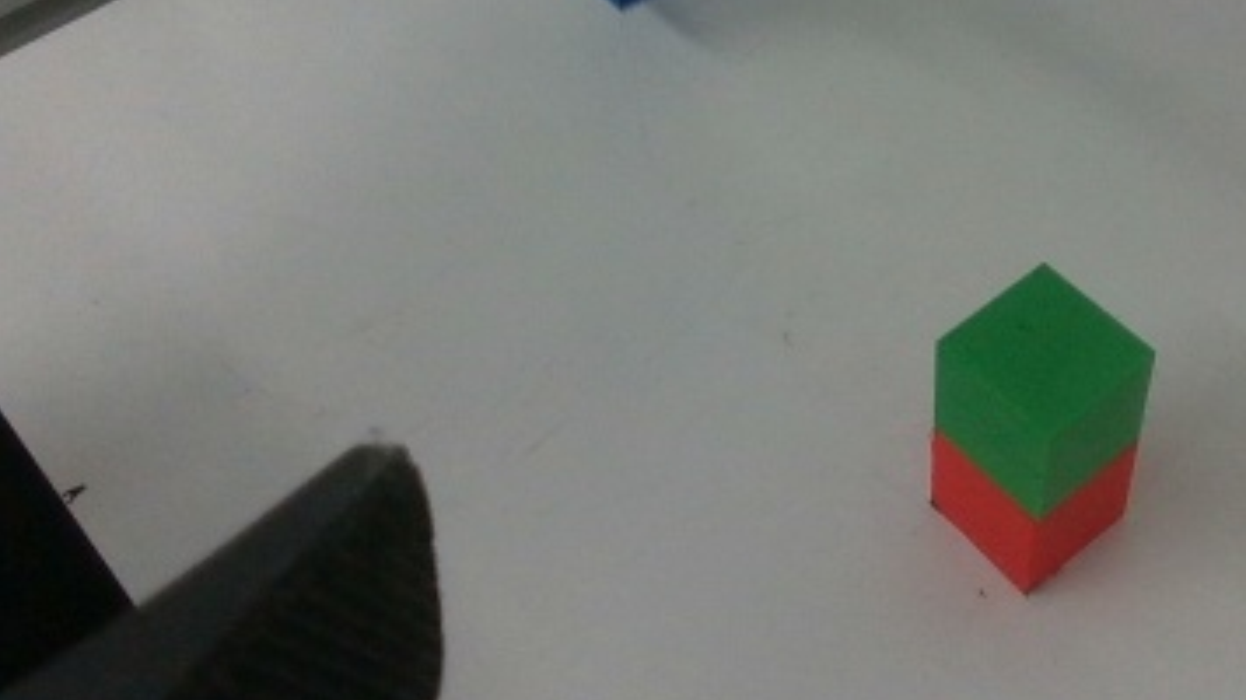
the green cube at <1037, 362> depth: 0.49m
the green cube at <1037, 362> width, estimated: 0.07m
